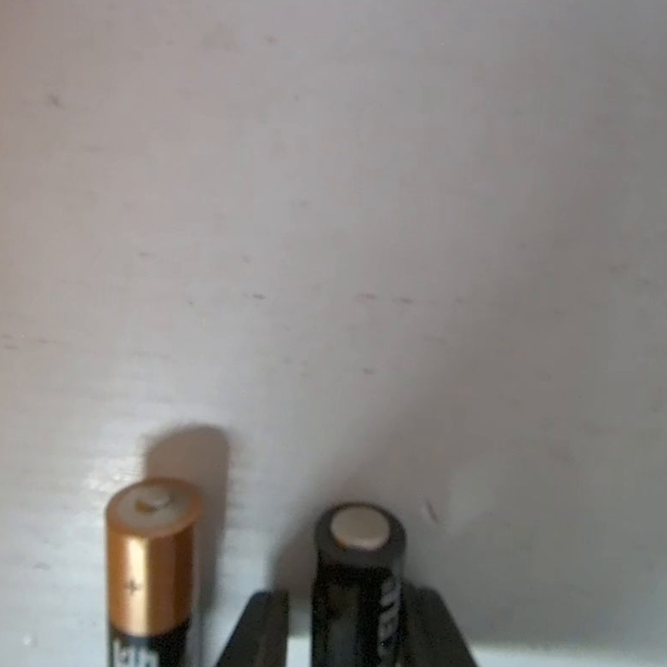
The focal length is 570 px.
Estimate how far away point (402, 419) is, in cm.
8.6
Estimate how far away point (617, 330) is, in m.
0.081
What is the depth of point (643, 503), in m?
0.087
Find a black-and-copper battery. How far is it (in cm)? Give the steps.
Location: (151, 516)
Edges: (108, 640), (194, 640)
Span in pixels = 194 − 108 = 86 px
Actual span ≈ 1.2 cm
Depth = focal length × actual span / span in pixels = 570 × 1.2 / 86 = 8.0 cm
